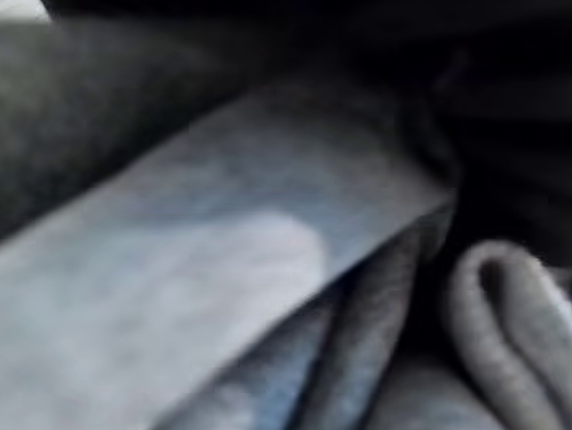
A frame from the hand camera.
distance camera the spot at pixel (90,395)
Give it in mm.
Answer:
53 mm
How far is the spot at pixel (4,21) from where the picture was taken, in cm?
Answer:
6.8 cm
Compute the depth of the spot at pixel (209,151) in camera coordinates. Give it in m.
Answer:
0.071 m
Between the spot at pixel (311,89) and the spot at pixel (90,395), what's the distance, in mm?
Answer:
52 mm
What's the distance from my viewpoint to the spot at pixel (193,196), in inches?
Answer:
2.6 in
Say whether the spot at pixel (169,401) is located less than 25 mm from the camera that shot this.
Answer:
no
